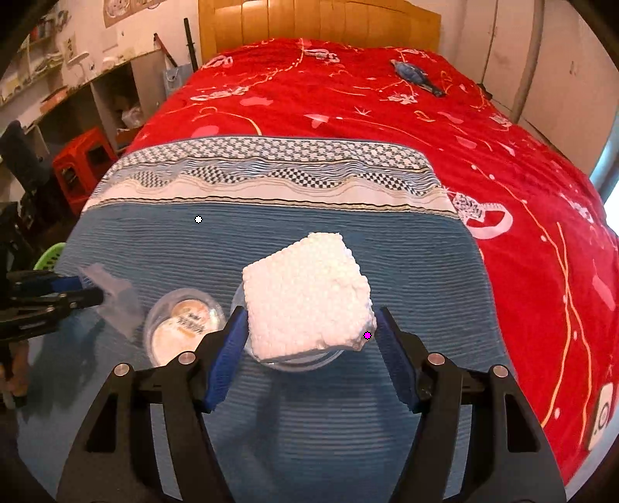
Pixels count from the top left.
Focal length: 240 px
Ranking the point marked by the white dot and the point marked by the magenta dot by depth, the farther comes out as the point marked by the white dot.
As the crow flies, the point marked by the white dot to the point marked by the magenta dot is 22.5 centimeters.
